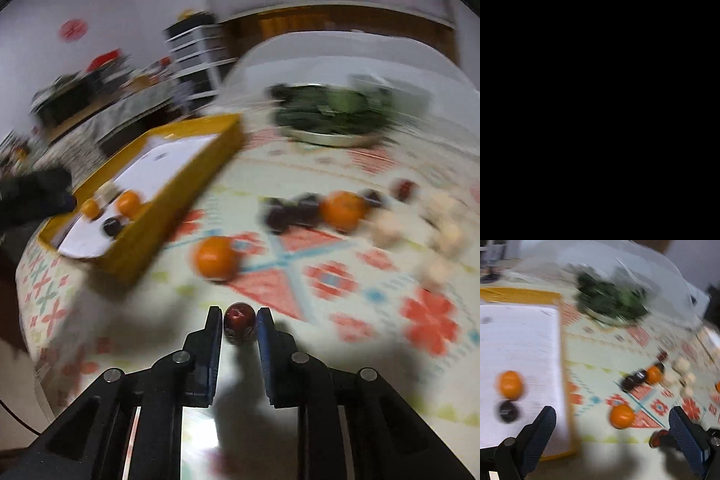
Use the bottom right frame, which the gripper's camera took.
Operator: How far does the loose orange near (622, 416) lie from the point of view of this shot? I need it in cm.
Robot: Roughly 19.7 cm from the viewpoint.
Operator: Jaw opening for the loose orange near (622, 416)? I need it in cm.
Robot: Looks like 3.5 cm.
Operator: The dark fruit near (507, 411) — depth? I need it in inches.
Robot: The dark fruit near (507, 411) sits about 5.7 in away.
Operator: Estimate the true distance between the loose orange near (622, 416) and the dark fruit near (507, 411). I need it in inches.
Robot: approx 5.5 in
